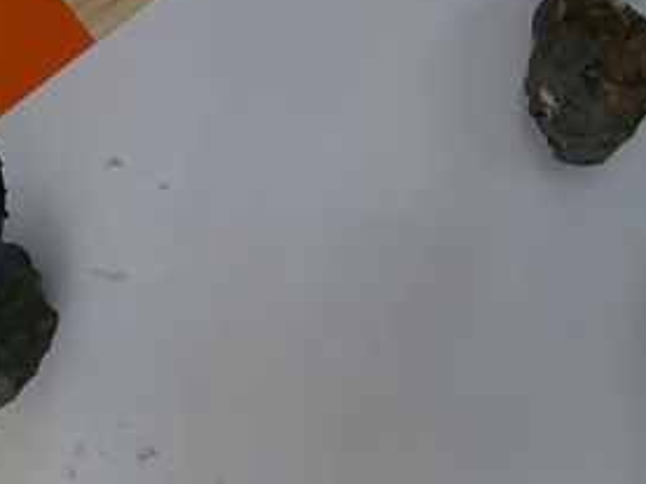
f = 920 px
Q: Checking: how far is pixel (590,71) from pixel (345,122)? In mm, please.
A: 39
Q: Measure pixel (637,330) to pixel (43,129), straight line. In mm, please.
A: 105
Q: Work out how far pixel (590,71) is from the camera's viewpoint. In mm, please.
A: 130
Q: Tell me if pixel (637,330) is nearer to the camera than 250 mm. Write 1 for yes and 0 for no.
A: 1
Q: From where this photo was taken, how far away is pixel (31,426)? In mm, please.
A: 155
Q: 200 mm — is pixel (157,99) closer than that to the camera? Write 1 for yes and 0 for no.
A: 1
